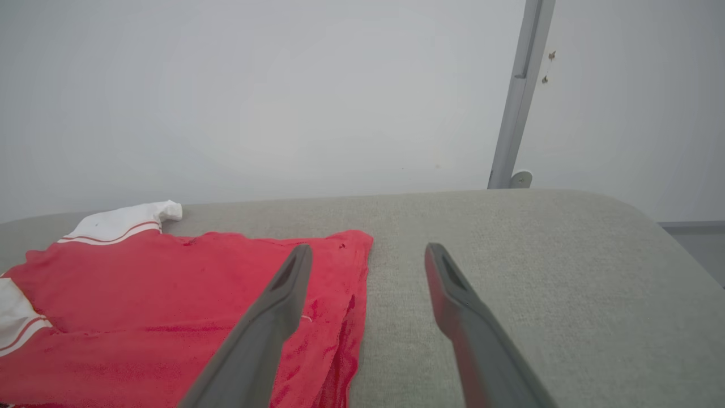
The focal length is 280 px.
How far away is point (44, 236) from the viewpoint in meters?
0.41

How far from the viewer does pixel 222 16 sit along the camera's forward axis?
407 mm

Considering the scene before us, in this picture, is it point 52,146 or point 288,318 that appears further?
point 52,146

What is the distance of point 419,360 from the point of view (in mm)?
209

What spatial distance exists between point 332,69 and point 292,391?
432 mm

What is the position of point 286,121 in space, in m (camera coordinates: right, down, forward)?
(-0.134, -0.146, 0.505)

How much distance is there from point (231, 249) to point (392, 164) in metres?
0.34

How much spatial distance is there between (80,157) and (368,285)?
0.67m

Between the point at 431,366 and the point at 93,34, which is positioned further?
the point at 93,34

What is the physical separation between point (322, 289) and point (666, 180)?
79.8 centimetres

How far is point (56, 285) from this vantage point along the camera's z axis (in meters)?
0.30

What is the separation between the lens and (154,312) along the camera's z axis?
0.26m

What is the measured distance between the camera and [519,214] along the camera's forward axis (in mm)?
337

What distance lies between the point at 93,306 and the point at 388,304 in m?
0.29

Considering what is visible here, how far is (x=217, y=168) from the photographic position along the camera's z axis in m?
0.56

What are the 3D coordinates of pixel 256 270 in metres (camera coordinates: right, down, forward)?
(-0.105, 0.067, 0.283)

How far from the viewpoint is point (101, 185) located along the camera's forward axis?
0.59 m

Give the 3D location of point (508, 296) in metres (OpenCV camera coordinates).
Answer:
(0.129, 0.082, 0.246)

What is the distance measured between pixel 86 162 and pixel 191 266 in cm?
48.5

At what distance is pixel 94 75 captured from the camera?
1.504 ft

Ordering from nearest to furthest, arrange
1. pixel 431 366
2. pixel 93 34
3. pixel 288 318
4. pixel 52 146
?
1. pixel 288 318
2. pixel 431 366
3. pixel 93 34
4. pixel 52 146

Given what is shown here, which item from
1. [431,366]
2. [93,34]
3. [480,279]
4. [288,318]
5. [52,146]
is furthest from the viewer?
[52,146]

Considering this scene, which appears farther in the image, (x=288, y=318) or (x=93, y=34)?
(x=93, y=34)
